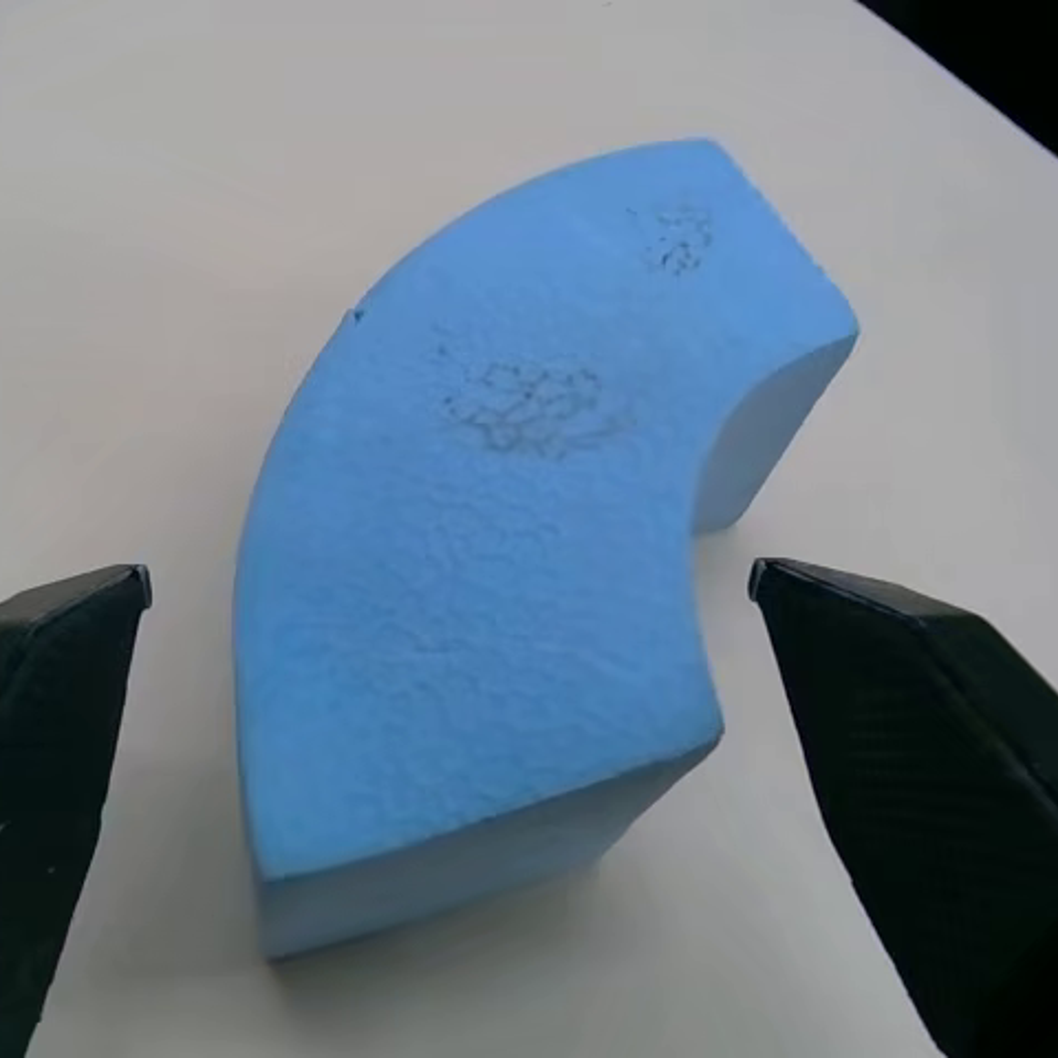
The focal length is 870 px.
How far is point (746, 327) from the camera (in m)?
0.105
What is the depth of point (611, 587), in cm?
8.6
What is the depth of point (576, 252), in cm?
10.9
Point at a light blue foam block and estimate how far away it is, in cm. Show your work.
Location: (574, 384)
Opposite edges: (262, 471), (696, 619)
Size in pixels = sqrt((696 - 262)**2 + (619 - 471)**2) = 459 px
Actual size ~ 4.7 cm
Distance from the camera = focal length * actual size / size in pixels = 870 * 4.7 / 459 = 8.9 cm
